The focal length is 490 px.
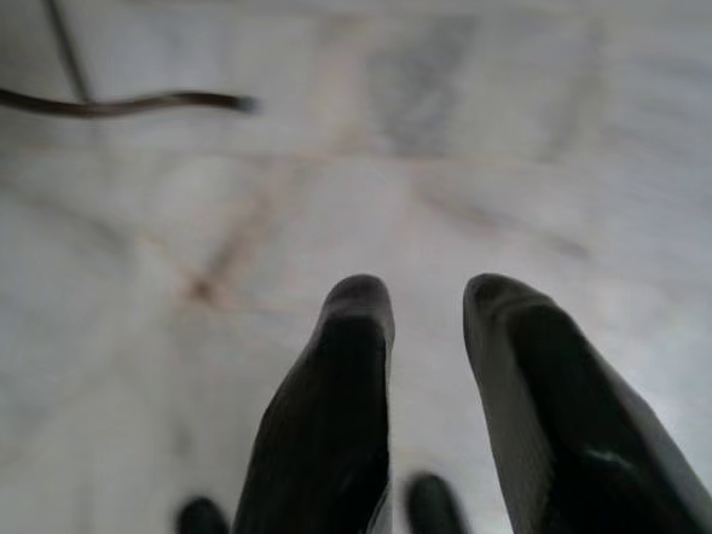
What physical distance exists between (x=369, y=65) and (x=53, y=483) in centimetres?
83.0

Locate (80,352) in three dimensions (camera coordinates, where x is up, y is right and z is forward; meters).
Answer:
(-0.139, -0.450, 0.795)

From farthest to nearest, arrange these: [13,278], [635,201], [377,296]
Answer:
1. [13,278]
2. [635,201]
3. [377,296]

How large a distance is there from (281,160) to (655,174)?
59.0 cm

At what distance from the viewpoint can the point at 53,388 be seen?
79.4 centimetres

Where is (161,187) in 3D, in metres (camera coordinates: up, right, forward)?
(0.134, -0.328, 0.817)

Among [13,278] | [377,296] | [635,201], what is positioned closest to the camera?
[377,296]

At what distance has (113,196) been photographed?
0.833 meters

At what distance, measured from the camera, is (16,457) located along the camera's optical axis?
78.3 cm

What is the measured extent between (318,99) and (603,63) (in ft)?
1.517

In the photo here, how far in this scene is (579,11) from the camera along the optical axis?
770 millimetres

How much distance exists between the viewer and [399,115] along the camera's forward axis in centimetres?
77.2

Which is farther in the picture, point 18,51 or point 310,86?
point 18,51

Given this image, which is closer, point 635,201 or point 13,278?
point 635,201

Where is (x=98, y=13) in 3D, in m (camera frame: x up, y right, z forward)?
(0.487, -0.495, 0.928)

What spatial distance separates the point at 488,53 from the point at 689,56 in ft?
1.042

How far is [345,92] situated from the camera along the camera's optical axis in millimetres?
792

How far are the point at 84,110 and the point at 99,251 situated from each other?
240 mm

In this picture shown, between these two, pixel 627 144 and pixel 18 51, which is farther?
pixel 18 51

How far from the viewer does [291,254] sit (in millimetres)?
753

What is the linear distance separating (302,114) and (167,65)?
0.926ft

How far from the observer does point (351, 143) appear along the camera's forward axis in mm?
774

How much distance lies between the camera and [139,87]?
869mm
